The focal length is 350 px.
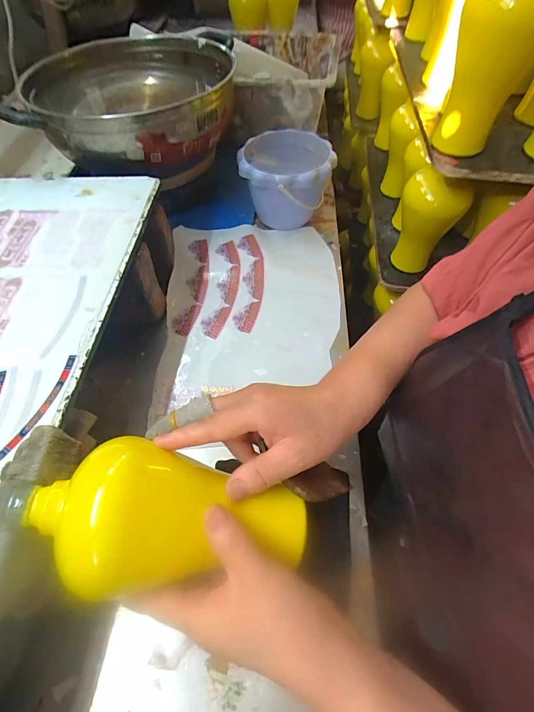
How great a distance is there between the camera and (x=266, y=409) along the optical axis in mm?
256

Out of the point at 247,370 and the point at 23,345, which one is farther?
the point at 247,370

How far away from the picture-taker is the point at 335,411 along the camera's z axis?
0.275m

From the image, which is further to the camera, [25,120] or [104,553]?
[25,120]

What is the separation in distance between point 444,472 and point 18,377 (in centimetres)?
36.9

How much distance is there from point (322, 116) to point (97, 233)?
0.586 meters

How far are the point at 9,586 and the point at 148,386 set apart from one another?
0.871 feet

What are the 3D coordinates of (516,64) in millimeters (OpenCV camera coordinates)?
(276, -323, 385)

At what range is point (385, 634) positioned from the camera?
0.304 metres

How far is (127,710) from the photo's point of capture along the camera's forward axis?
29.3cm

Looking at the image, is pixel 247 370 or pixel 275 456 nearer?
pixel 275 456

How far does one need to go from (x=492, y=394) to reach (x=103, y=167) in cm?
61.5

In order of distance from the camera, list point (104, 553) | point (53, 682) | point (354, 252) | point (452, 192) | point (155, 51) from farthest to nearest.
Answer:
point (354, 252) > point (155, 51) > point (452, 192) > point (53, 682) > point (104, 553)

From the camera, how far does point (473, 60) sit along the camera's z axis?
0.405 m

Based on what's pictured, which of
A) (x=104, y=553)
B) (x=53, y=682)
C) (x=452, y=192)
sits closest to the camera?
(x=104, y=553)

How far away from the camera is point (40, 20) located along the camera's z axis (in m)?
0.976

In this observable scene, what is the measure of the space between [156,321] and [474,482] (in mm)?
432

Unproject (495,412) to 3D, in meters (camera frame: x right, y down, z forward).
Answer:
(0.136, 0.034, 0.207)

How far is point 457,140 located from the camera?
0.450 metres

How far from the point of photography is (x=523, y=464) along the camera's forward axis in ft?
0.617

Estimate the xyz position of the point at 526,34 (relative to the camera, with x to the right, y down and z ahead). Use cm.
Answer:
(27.6, -34.1, 36.8)

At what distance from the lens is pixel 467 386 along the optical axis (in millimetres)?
232

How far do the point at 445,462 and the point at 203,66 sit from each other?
2.553ft
